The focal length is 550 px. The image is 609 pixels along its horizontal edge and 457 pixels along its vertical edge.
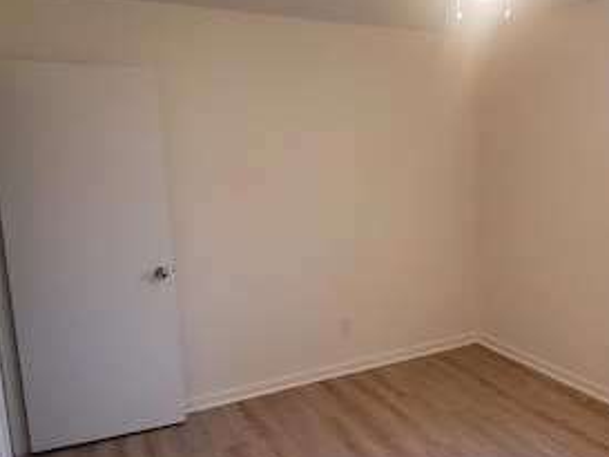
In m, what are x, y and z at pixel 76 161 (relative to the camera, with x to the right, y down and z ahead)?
(-1.07, -0.33, 3.10)

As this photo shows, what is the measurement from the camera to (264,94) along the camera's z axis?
11.4ft

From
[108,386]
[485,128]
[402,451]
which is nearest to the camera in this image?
[402,451]

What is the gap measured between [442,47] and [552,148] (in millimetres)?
1121

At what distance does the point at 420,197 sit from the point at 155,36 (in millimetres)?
1921

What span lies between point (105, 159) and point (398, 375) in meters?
2.20

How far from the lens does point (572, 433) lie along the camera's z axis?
2.66 meters

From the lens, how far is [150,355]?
3.30 metres

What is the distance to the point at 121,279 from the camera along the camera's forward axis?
3.23m

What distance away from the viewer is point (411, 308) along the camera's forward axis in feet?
13.1

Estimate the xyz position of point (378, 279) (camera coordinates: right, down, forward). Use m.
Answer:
(0.57, 0.37, 3.87)

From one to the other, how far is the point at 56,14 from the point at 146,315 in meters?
1.60

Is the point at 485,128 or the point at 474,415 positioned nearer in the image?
the point at 474,415

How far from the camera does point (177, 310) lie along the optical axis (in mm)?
3348

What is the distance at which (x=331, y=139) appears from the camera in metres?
3.62

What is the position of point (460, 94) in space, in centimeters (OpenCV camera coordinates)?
(118, -98, 388)

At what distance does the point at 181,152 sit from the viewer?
3364 millimetres

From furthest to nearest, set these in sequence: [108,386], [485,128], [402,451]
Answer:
[485,128] > [108,386] > [402,451]

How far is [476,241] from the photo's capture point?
4.07m

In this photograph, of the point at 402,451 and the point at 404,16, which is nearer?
the point at 402,451

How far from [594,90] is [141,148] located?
250cm

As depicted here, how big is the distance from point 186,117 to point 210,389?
1.63 m
